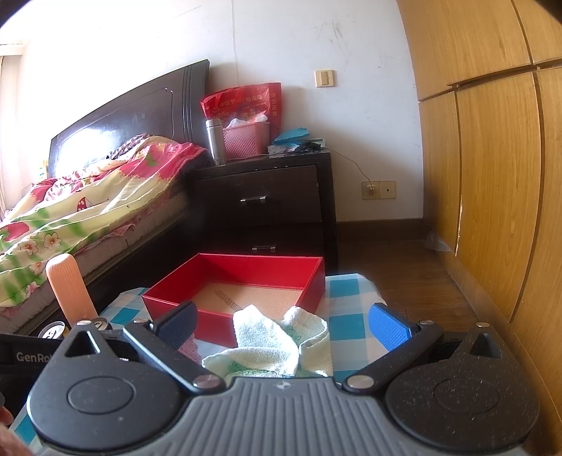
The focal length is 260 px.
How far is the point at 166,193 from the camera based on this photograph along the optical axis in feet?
2.637

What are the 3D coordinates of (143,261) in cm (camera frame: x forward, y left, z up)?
(68.3, 40.7, -5.1)

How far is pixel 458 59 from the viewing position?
47.2cm

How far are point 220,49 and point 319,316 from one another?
130.6 cm

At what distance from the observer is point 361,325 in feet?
1.197

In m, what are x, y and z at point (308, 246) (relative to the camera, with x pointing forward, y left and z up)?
(0.916, -0.087, -0.009)

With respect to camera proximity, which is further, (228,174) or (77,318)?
(228,174)

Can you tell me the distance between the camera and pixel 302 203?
0.851 metres

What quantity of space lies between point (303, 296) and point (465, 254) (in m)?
0.667

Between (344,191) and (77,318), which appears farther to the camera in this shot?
(344,191)

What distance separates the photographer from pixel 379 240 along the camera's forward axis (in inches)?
48.86

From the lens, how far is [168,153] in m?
0.933

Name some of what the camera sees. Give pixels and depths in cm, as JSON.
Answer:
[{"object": "crumpled pale green towel", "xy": [278, 342], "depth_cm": 29.5}, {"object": "tall peach ribbed container", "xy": [69, 291], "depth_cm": 28.7}, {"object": "open red box", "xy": [239, 288], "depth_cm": 52.1}]

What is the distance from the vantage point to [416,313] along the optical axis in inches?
28.64

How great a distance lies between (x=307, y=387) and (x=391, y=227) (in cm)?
127.5

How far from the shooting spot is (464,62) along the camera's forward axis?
0.448 meters

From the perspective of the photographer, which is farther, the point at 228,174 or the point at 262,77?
the point at 262,77

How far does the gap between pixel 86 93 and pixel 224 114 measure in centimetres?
121.0
